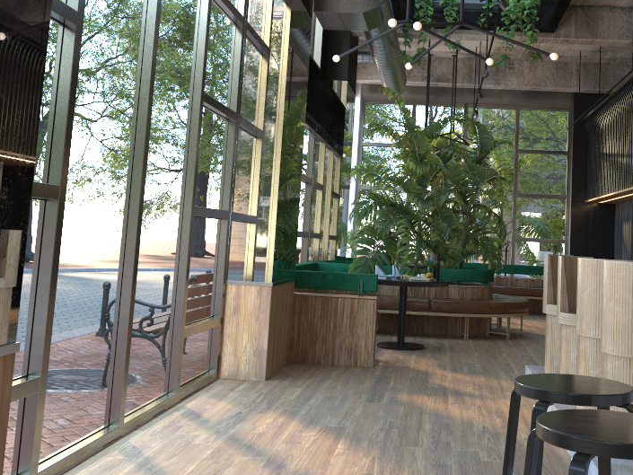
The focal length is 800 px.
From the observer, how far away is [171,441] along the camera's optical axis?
4.71m

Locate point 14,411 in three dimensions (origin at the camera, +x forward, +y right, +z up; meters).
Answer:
(3.72, -1.28, -0.73)

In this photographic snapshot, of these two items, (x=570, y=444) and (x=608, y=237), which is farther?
(x=608, y=237)

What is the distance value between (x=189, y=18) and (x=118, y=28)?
3.90 ft

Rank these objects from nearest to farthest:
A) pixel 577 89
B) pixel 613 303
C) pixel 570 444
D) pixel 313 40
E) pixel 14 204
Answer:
pixel 570 444, pixel 14 204, pixel 613 303, pixel 313 40, pixel 577 89

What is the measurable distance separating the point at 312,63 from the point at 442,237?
9.86 feet

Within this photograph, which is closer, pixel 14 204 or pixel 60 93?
pixel 14 204

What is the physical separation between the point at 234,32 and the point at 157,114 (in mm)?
1852

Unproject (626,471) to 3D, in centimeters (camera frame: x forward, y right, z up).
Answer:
(373, 145, -110)

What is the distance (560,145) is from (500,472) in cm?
1104

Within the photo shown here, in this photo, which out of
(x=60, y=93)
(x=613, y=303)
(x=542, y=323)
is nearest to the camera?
(x=60, y=93)

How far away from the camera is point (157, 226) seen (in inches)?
206

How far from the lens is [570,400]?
8.51ft

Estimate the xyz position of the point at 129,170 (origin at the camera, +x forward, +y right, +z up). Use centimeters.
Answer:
(471, -106, 39)

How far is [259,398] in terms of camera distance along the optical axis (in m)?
5.97

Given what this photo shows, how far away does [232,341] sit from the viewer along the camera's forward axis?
670cm

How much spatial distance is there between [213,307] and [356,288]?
1.52 m

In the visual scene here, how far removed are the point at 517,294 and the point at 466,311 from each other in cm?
427

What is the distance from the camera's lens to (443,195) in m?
10.4

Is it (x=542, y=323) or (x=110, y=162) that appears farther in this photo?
(x=542, y=323)

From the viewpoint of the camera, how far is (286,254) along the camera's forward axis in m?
7.21

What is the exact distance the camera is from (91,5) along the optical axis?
4.04 meters

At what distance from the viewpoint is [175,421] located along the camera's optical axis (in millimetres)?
5186
